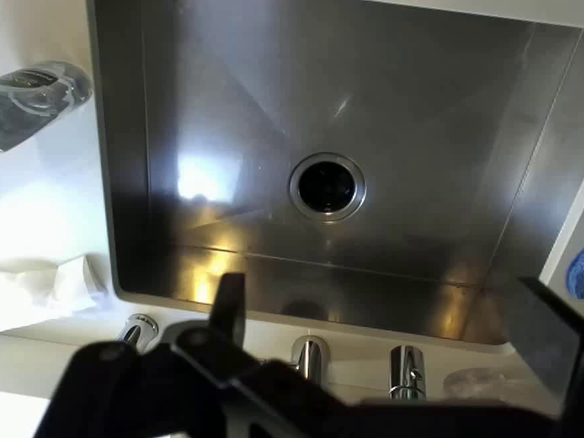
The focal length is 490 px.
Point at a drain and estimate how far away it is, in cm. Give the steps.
Pixel: (328, 182)
Edges: (290, 187), (365, 187)
Span in pixels = 365 − 290 = 75 px
Actual span ≈ 11.7 cm
Distance from the camera = focal length × actual span / span in pixels = 490 × 11.7 / 75 = 76.4 cm
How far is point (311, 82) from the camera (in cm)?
68.1
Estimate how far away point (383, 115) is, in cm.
69.7
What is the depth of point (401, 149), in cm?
72.0
